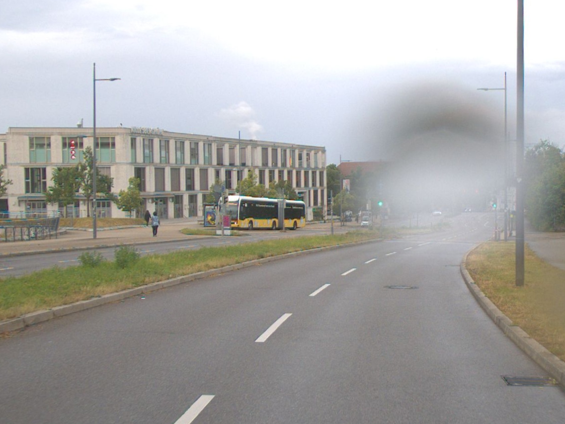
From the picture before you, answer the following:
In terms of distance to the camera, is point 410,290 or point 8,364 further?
point 410,290

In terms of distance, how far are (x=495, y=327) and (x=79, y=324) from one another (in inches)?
235

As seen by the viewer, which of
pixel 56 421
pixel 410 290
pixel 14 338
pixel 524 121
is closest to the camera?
pixel 56 421

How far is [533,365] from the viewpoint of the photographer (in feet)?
27.7

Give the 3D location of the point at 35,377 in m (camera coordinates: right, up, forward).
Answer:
(-2.34, -1.50, 7.92)

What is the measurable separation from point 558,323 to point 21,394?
280 inches

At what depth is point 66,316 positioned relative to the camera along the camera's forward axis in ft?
40.5

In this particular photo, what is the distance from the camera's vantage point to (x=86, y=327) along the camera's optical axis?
1137 centimetres

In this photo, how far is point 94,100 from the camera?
50.8 m

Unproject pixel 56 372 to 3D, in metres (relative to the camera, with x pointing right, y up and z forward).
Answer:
(-2.21, -1.51, 8.16)

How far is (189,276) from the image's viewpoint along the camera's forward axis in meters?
19.6

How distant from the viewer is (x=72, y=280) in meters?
16.6

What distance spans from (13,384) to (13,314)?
3.73 meters

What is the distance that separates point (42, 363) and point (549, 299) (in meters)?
8.86

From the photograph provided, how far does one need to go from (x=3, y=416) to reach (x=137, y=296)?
9.32 metres

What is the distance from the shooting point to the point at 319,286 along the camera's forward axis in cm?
1878

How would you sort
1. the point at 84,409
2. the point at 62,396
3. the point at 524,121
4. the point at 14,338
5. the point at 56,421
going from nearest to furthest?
the point at 56,421 → the point at 84,409 → the point at 62,396 → the point at 14,338 → the point at 524,121

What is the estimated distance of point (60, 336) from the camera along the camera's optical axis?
1060cm

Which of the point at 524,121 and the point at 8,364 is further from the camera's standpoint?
the point at 524,121

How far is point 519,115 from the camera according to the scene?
16.7 metres

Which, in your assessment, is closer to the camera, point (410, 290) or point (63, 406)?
point (63, 406)

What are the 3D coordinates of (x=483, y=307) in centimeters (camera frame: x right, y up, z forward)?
(366, -167, 1437)

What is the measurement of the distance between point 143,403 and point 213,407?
0.57 metres
